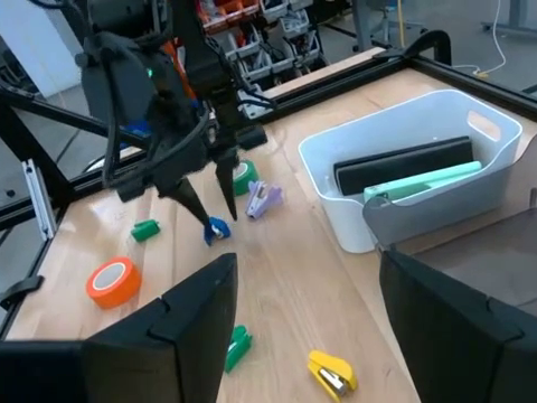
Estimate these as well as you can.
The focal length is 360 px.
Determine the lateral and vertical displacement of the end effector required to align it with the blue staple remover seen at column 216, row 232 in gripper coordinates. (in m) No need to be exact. 0.08 metres left; 0.14 metres down
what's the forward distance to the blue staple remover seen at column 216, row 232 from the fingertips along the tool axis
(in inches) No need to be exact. 13 inches
